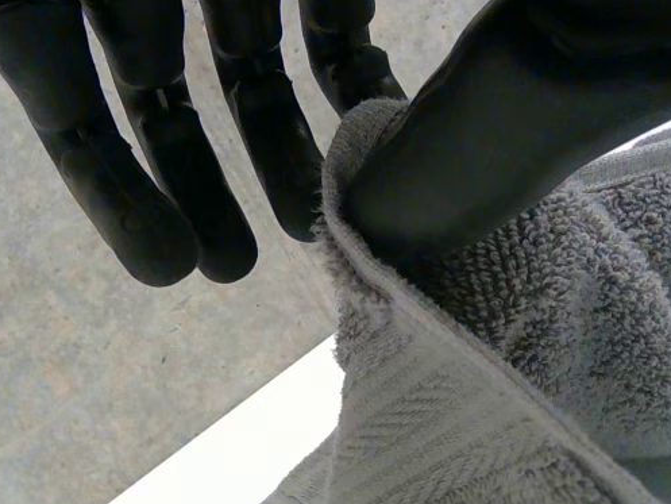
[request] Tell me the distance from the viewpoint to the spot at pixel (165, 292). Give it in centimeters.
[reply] It's roughly 61.6 centimeters from the lens.
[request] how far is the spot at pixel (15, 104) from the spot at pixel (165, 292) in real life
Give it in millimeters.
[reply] Close to 259 millimeters.
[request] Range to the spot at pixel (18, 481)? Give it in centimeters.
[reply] 54.9 centimeters, roughly.
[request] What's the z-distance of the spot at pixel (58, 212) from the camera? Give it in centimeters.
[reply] Maybe 57.6 centimeters.
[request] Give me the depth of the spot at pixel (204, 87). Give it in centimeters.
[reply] Around 64.2 centimeters.
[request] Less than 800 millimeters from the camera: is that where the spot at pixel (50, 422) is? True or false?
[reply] True
